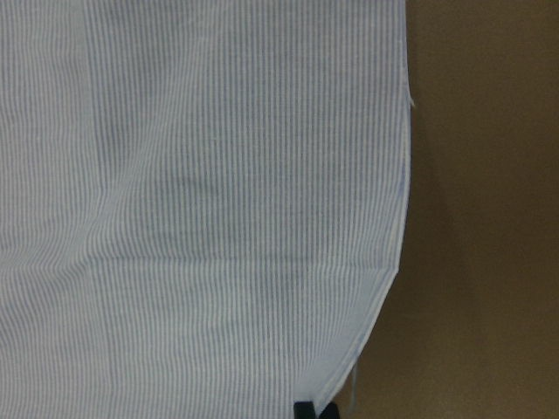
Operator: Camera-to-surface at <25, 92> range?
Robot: 20.4 centimetres
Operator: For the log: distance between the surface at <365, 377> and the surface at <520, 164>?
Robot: 12.4 centimetres
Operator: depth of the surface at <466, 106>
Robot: 18.4 centimetres
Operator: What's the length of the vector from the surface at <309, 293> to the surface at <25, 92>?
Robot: 17.5 centimetres
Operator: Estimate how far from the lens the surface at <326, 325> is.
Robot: 19.5 centimetres
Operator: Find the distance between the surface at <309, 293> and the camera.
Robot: 19.6 centimetres
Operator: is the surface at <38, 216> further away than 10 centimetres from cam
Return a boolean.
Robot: true
